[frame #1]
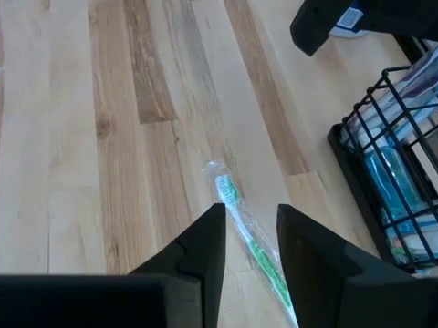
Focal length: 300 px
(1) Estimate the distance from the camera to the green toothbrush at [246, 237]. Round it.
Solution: 0.27 meters
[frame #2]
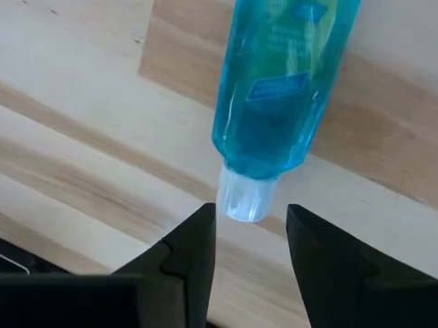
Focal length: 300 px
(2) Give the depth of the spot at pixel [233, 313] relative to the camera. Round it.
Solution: 0.17 meters
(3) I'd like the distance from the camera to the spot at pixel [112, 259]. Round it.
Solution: 0.18 meters
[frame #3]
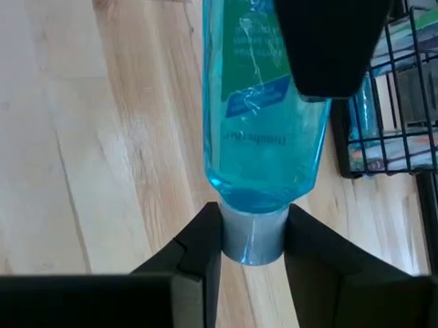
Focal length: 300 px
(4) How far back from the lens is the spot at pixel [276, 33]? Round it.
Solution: 0.07 meters
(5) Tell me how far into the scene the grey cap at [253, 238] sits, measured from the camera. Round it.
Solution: 0.09 meters
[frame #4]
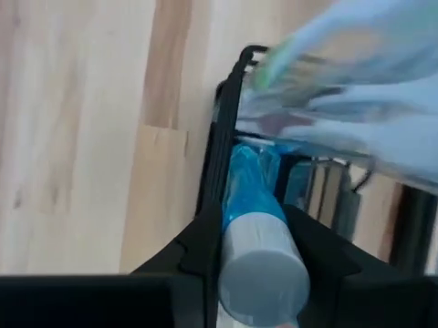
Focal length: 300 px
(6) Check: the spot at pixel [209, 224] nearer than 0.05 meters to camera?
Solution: no
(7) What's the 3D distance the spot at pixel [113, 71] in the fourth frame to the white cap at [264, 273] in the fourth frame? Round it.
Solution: 0.21 meters
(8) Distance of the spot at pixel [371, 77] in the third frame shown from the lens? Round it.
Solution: 0.31 meters
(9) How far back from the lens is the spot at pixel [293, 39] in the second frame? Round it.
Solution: 0.09 meters
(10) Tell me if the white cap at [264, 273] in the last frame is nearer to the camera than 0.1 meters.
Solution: yes
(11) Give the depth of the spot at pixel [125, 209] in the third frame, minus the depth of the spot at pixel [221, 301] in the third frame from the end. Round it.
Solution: 0.06 meters
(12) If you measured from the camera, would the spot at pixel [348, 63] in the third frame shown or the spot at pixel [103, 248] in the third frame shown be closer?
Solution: the spot at pixel [348, 63] in the third frame shown
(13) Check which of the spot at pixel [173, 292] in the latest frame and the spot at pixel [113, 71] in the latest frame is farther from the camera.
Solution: the spot at pixel [113, 71] in the latest frame
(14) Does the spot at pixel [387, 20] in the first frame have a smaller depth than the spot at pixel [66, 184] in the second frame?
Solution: no
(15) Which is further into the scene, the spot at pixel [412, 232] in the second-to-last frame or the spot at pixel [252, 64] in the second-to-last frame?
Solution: the spot at pixel [412, 232] in the second-to-last frame
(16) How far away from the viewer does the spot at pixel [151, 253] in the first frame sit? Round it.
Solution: 0.25 meters
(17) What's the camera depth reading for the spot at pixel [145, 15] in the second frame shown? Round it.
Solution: 0.11 meters
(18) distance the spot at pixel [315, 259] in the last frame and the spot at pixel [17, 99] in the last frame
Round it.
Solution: 0.24 meters
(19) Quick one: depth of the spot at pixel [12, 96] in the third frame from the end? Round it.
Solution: 0.14 meters
